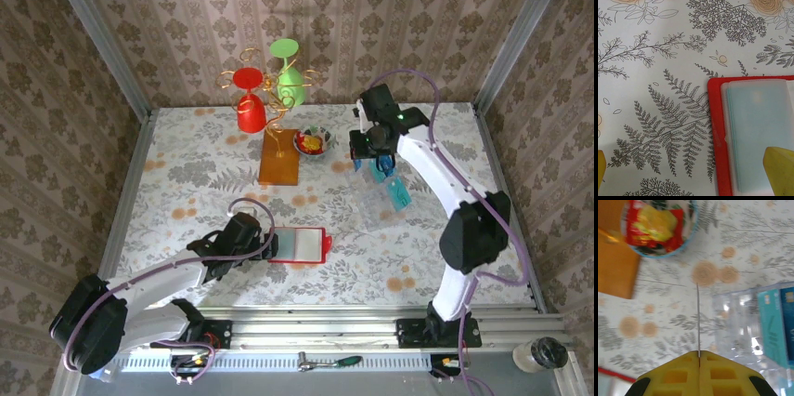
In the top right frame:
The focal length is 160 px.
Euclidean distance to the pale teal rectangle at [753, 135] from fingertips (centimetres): 7
